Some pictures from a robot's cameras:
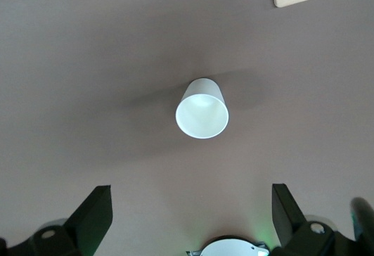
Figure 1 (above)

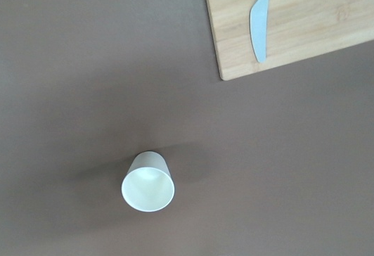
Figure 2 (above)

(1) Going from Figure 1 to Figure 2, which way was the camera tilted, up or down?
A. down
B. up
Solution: B
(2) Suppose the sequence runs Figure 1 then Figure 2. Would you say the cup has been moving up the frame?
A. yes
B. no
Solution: B
